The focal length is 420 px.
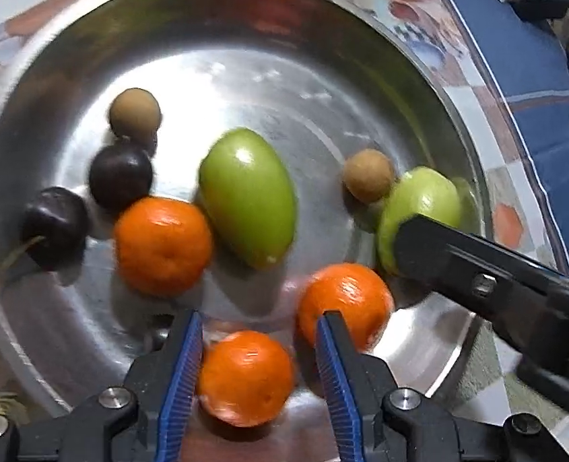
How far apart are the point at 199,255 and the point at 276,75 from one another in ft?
0.372

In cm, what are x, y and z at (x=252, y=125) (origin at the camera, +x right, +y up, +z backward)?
(-1.6, 5.1, -19.8)

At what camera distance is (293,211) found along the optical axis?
0.161 metres

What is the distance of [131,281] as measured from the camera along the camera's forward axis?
0.470 ft

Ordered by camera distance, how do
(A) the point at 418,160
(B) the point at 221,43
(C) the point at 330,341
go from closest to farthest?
(C) the point at 330,341 → (B) the point at 221,43 → (A) the point at 418,160

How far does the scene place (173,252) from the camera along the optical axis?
140 mm

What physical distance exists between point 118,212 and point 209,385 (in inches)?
3.18

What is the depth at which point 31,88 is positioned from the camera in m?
0.138

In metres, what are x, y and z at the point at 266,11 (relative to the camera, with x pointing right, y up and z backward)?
(-0.008, 0.115, -0.196)

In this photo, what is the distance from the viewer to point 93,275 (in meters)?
0.156

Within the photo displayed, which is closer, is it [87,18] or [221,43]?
[87,18]

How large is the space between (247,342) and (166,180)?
8.0cm

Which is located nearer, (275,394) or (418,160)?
(275,394)

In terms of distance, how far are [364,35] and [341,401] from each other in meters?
0.188

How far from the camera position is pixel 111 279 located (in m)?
0.158

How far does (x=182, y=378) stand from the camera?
91 millimetres

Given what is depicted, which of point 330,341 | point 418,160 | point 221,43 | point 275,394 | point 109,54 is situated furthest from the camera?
point 418,160

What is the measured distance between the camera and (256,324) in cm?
17.6

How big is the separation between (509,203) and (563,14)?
0.268m

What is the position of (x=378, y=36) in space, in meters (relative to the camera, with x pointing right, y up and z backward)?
(0.052, 0.104, -0.202)

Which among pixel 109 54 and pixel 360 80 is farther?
pixel 360 80

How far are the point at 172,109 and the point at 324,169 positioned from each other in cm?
8.1

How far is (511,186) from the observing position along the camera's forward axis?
256mm
